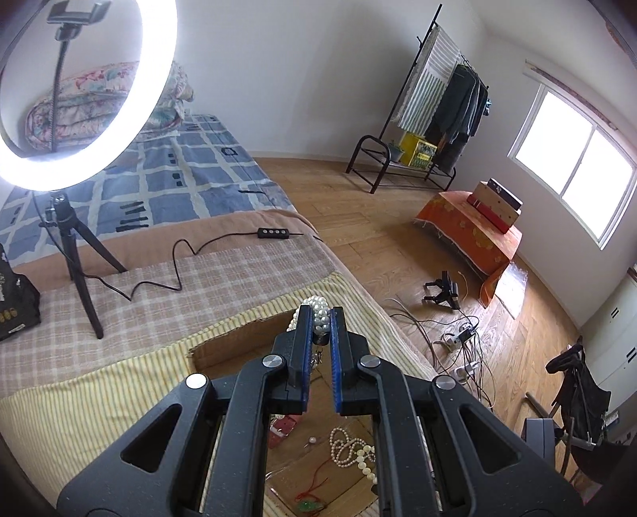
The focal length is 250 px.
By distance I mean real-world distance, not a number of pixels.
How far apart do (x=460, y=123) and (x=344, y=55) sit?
3.623 ft

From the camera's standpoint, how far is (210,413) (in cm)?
6.1

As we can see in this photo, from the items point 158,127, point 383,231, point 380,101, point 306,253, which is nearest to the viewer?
point 306,253

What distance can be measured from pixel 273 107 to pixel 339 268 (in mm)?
1382

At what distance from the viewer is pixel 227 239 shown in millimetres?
466

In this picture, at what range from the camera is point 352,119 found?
182.2 centimetres

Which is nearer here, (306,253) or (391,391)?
(391,391)

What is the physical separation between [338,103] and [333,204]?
876 millimetres

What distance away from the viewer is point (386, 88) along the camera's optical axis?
171.8 cm

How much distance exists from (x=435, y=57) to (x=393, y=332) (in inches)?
76.67

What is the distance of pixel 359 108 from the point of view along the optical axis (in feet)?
5.78

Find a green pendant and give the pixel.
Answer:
(309, 503)

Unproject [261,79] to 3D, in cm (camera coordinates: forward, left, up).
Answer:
(121.5, 35.8, 105.9)

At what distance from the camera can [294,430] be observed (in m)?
0.24

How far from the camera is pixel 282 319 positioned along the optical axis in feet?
1.03

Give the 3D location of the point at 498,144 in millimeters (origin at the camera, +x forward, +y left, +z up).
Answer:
(2228, -2215, 1318)

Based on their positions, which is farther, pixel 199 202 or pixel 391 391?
pixel 199 202

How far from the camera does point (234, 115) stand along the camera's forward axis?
130.2 cm
